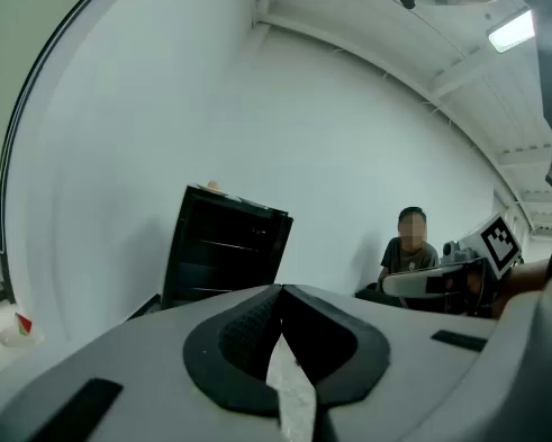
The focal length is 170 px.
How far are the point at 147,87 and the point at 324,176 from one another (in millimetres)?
1250

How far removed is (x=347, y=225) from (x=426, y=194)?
1032 mm

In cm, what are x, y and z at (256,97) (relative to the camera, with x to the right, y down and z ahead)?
(-16.1, -99.8, 116.0)

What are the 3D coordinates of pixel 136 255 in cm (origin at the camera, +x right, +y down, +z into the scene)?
(-81.5, 22.2, 84.0)

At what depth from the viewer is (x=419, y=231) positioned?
104.0 centimetres

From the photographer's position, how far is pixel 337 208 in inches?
52.21

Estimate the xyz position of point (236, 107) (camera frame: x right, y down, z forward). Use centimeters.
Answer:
(-31.9, -89.3, 115.2)

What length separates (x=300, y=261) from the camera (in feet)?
4.403

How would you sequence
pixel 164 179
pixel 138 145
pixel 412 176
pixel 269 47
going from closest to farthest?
pixel 138 145 < pixel 164 179 < pixel 269 47 < pixel 412 176

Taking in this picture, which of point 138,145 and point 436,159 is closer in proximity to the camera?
point 138,145

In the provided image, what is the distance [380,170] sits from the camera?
4.365 ft

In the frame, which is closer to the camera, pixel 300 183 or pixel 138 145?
pixel 138 145

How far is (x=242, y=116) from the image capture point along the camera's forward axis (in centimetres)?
116.7

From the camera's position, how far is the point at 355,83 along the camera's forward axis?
1.219 meters

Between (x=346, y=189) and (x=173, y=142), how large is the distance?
1.303 metres

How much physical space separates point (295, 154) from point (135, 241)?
1.218 metres

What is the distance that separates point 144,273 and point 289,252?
1042 mm

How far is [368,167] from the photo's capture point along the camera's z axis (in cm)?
131.5

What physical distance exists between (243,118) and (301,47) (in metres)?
0.989

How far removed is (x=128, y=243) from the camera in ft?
2.470

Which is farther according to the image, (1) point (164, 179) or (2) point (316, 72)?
(2) point (316, 72)

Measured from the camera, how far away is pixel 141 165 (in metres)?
0.685

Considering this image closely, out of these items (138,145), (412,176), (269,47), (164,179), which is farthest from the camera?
(412,176)
